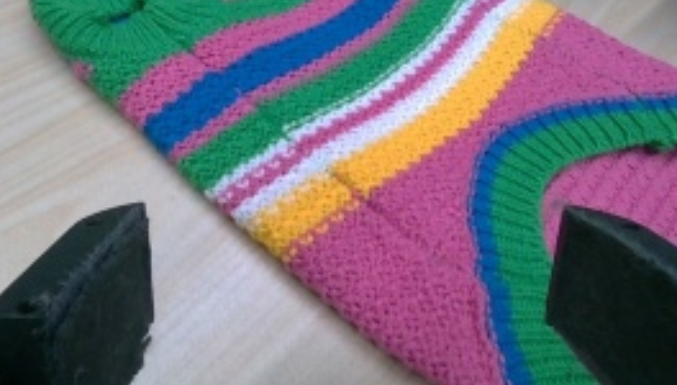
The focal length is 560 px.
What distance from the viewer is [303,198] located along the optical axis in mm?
164

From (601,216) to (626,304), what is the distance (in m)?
0.016

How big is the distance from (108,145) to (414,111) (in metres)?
0.102

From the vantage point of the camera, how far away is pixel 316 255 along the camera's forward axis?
153mm

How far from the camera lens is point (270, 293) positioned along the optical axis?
0.502 feet

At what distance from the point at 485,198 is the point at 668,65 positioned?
0.345 feet

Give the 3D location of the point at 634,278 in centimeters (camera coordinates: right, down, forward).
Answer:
(4.2, 1.2, 8.1)

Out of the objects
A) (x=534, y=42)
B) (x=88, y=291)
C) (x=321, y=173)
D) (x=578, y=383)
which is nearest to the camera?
(x=88, y=291)

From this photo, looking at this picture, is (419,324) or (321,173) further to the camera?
(321,173)

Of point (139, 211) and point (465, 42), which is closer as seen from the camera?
point (139, 211)

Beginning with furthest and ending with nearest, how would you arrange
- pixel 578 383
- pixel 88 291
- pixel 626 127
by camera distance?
pixel 626 127, pixel 578 383, pixel 88 291

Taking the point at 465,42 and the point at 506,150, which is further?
the point at 465,42

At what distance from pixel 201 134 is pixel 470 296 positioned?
0.093 m

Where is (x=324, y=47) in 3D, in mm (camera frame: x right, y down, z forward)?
(-5, -53, 204)

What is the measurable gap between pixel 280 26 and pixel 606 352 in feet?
0.523

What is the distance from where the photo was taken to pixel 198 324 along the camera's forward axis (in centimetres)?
14.5

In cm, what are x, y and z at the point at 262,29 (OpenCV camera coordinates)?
(-2.8, -5.9, 20.2)

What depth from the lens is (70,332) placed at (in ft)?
0.215

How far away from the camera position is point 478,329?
0.478 ft

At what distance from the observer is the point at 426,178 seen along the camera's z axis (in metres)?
0.175

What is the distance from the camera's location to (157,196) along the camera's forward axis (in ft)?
0.547

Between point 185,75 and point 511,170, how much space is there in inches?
4.35

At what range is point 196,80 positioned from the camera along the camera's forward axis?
7.19 inches
